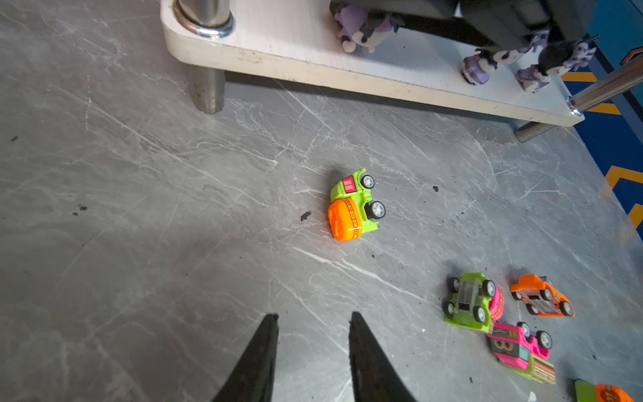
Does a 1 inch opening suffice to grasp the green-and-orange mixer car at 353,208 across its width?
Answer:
nope
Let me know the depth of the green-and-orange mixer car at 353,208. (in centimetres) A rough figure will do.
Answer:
17 centimetres
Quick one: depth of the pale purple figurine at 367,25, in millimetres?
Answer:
140 millimetres
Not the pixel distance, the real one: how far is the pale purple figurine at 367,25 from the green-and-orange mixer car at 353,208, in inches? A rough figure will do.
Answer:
4 inches
